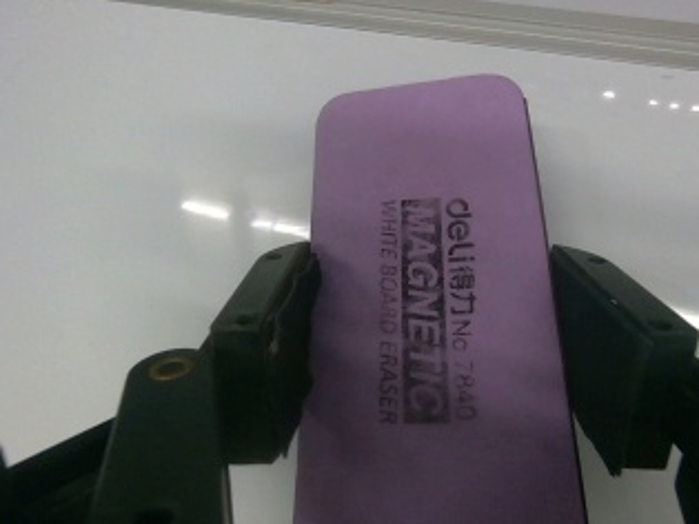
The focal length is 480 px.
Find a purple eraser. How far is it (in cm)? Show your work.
Pixel: (438, 436)
Edge pixels: (318, 299), (551, 299)
Size in the image = 551 - 318 = 233 px
Actual size ~ 4.1 cm
Distance from the camera = focal length * actual size / size in the image = 480 * 4.1 / 233 = 8.4 cm
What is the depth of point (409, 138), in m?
0.098
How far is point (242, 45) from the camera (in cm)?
16.9
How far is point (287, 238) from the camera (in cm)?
14.0
